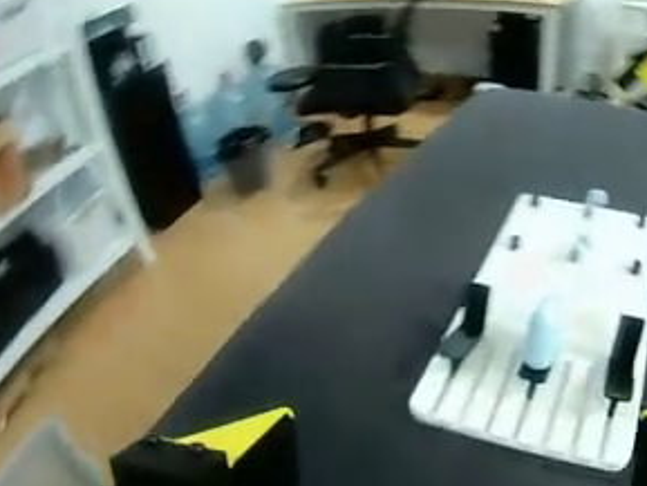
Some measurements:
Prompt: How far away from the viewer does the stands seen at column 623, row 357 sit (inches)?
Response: 10.8 inches

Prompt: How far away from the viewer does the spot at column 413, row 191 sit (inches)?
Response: 21.7 inches

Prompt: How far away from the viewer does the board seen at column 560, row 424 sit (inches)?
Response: 10.5 inches

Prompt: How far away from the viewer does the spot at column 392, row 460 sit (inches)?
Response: 11.3 inches

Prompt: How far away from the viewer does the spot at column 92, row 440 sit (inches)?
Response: 49.7 inches

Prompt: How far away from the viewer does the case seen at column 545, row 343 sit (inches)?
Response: 11.1 inches

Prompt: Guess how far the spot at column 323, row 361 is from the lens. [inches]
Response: 14.7 inches

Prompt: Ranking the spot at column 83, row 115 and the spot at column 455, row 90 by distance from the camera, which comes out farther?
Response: the spot at column 455, row 90

